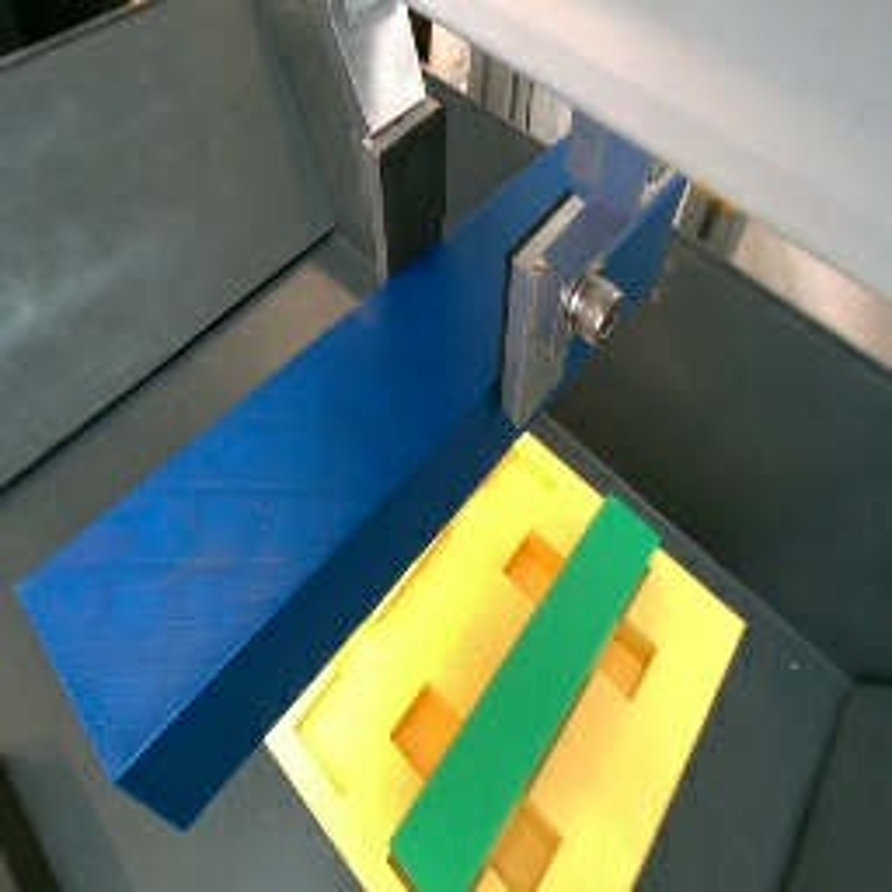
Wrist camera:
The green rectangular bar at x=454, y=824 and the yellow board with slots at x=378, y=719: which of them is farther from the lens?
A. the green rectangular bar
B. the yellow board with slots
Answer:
B. the yellow board with slots
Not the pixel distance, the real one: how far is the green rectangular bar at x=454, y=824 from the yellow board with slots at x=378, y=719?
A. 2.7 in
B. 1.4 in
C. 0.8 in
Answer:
A. 2.7 in
